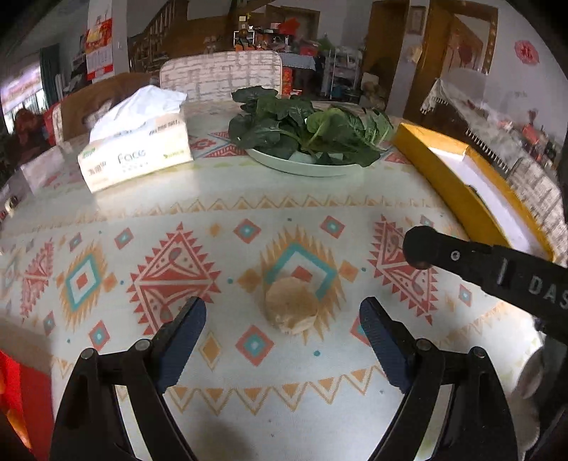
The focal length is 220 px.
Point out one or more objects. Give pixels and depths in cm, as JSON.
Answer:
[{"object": "tissue box", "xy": [137, 154], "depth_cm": 18.7}, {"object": "pale plate", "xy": [302, 167], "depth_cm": 21.0}, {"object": "bench", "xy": [220, 199], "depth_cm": 19.4}]

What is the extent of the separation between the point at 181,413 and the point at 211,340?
52mm

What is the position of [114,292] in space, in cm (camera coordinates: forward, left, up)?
(12.4, 12.6, -4.0)

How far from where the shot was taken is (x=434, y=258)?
10.1 cm

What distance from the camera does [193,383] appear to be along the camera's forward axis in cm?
9.7

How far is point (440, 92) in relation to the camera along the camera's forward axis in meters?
0.982

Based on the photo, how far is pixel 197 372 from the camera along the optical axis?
4.00 inches

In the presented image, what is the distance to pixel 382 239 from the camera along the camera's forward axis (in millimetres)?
178

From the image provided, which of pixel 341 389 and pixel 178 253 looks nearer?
pixel 341 389

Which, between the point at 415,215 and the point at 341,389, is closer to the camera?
the point at 341,389

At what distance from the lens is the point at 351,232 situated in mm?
180

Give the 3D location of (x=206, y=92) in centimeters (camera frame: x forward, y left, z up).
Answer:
(55.6, 24.9, 47.5)

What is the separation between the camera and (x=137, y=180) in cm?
20.8

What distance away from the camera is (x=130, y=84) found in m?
0.445

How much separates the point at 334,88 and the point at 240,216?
12.574 feet

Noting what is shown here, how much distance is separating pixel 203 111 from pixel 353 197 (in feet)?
1.137

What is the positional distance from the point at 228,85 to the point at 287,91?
58.97 inches

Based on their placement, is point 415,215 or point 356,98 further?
point 356,98
